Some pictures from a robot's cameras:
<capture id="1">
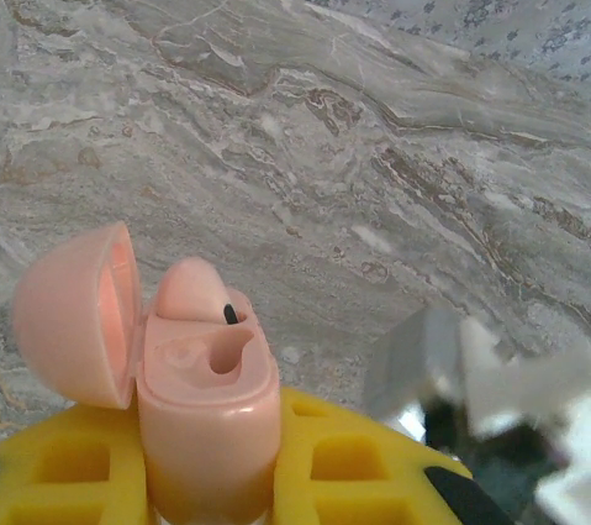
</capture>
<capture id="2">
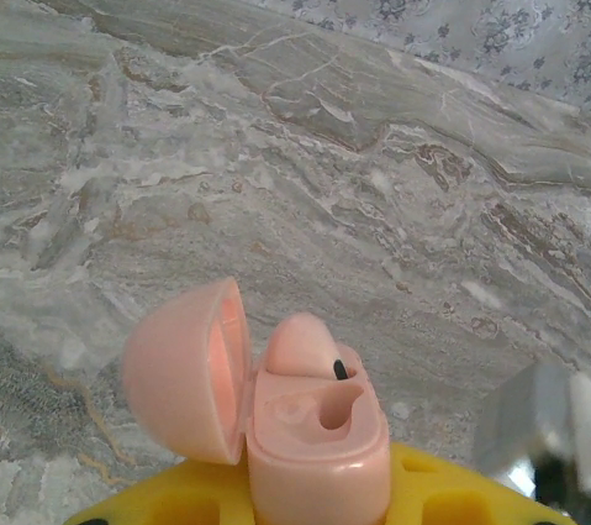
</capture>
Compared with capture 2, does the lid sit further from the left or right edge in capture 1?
right

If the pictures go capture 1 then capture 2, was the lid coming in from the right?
no

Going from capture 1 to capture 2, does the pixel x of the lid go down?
no

